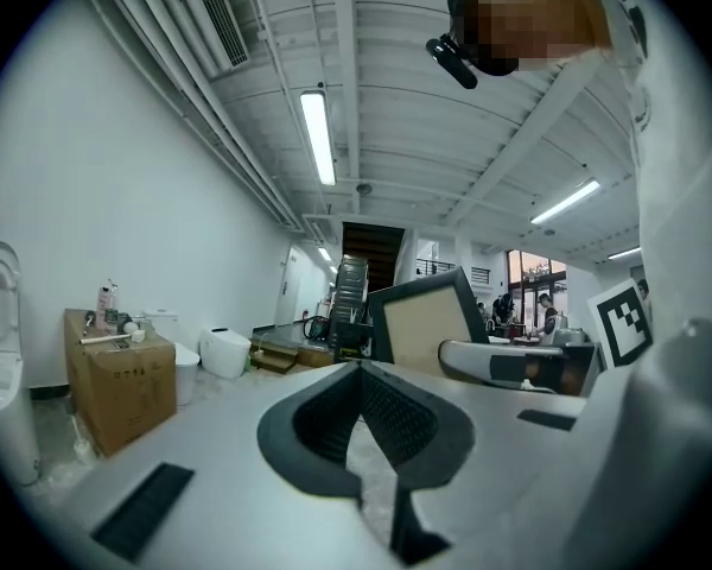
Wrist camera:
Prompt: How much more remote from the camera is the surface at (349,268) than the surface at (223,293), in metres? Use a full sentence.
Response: The surface at (349,268) is farther from the camera than the surface at (223,293) by 1.07 m.

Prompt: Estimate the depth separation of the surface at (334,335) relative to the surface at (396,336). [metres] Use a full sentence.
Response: How much farther the surface at (334,335) is than the surface at (396,336) from the camera: 2.82 m.

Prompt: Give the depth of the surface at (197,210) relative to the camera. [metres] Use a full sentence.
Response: The depth of the surface at (197,210) is 1.46 m.

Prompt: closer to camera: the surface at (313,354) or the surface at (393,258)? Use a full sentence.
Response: Of the two, the surface at (313,354) and the surface at (393,258), the one nearest the camera is the surface at (313,354).

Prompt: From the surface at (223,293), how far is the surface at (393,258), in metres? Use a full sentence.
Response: The vector from the surface at (223,293) to the surface at (393,258) has a length of 3.35 m.

